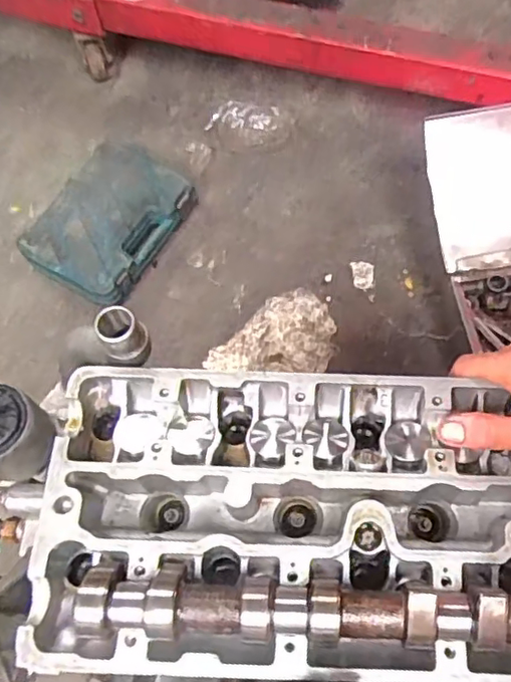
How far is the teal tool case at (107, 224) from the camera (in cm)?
106.7
